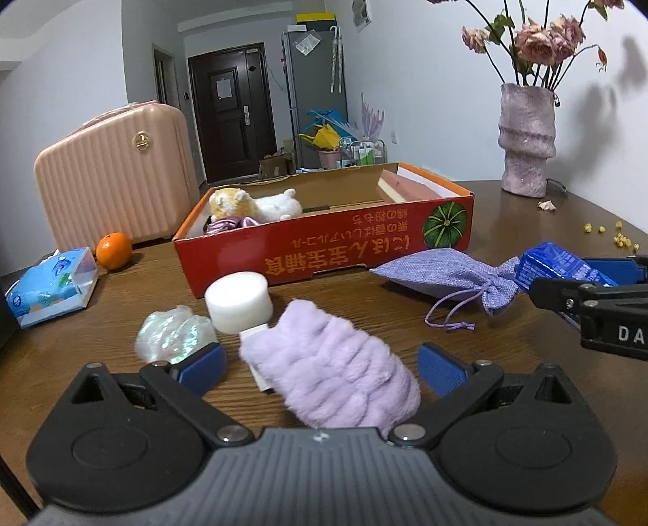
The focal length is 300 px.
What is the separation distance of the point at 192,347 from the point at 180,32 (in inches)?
195.36

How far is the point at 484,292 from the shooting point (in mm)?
213

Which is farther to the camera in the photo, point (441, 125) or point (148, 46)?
point (148, 46)

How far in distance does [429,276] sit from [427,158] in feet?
4.47

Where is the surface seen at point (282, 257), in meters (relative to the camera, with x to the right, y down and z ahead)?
(-0.039, -0.012, 0.297)

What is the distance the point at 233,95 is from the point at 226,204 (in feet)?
14.72

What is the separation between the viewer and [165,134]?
386 mm

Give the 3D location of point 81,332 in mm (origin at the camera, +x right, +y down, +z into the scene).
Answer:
(-280, 72, 264)

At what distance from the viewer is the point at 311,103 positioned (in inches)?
102.44

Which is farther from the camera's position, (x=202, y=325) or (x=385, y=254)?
(x=385, y=254)

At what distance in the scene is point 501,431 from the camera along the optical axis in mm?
52

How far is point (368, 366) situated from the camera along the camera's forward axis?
14.4 centimetres

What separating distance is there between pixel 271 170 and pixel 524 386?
4234 millimetres

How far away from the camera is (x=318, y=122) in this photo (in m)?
2.50

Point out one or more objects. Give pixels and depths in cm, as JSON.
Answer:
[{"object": "purple drawstring pouch", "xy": [446, 275], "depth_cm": 22.9}, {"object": "red box", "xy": [324, 251], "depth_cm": 30.2}, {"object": "table", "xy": [122, 364], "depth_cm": 22.2}, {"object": "fluffy purple cloth", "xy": [330, 374], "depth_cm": 14.1}, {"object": "white foam puck", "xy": [237, 295], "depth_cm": 24.9}]

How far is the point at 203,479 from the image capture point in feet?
0.14

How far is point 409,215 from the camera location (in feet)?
0.97

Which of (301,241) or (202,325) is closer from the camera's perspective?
(202,325)
